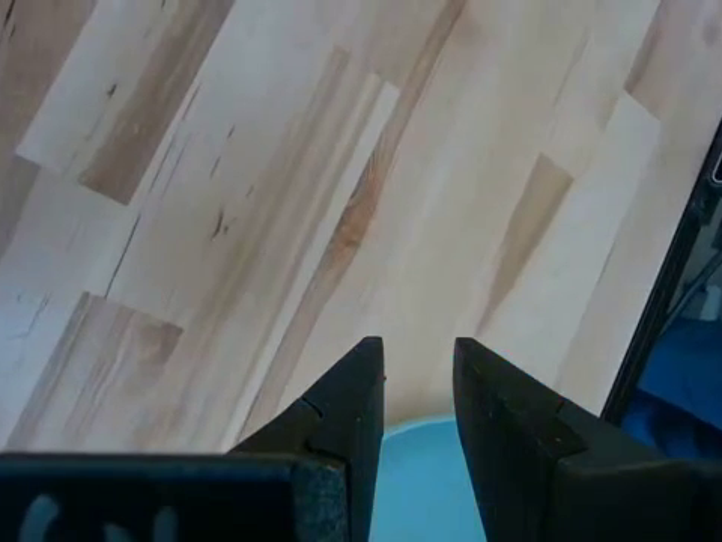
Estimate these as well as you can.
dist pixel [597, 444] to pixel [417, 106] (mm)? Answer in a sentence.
In the real scene, pixel [597, 444] and pixel [417, 106] are separated by 225 millimetres, point to point.
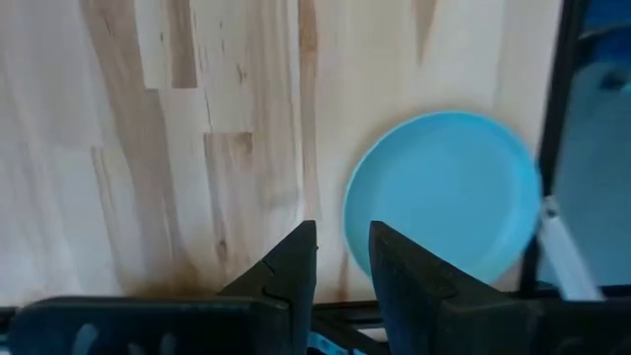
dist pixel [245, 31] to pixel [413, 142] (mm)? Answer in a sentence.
In the real scene, pixel [245, 31] and pixel [413, 142] are separated by 176 millimetres, point to point.
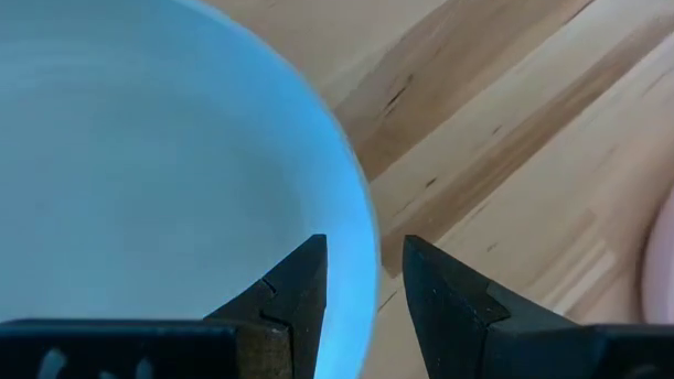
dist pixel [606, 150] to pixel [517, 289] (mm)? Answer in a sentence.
In the real scene, pixel [606, 150] and pixel [517, 289] are separated by 92 millimetres, point to point.
